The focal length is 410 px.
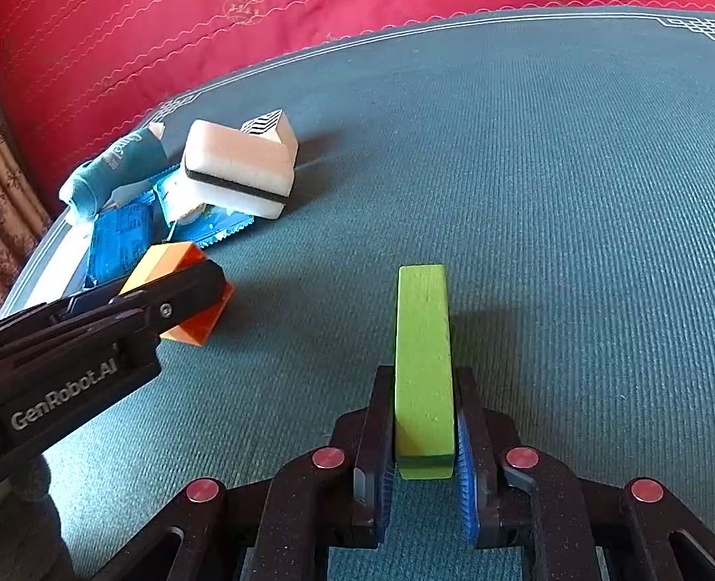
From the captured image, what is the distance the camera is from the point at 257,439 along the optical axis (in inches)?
5.62

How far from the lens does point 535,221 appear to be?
161 mm

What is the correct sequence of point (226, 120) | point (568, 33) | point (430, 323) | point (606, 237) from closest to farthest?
point (430, 323), point (606, 237), point (568, 33), point (226, 120)

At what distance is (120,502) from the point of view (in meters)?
0.142

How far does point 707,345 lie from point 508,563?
96 mm

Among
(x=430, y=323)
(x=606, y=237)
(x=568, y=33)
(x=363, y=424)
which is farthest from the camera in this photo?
(x=568, y=33)

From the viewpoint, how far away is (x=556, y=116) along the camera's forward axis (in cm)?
20.4

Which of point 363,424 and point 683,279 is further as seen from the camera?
point 683,279

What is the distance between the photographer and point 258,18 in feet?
1.670

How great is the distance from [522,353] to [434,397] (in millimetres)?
47

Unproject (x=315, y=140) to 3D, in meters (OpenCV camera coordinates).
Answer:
(-0.031, -0.103, 0.270)

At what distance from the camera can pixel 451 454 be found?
0.089 meters

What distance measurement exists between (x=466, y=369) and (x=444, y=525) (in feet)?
0.154

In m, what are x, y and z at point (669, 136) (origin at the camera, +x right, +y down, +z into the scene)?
(0.166, -0.084, 0.164)

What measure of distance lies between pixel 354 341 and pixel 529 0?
0.515m

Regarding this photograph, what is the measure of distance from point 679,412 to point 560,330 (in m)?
0.051

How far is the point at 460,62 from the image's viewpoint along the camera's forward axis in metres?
0.287

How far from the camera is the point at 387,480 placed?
0.263ft

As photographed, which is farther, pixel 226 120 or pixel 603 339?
pixel 226 120

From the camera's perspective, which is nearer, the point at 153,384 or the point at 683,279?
the point at 683,279

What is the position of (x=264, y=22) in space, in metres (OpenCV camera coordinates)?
(-0.155, -0.394, 0.513)

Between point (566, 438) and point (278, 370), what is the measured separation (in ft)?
0.352

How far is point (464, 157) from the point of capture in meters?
0.205
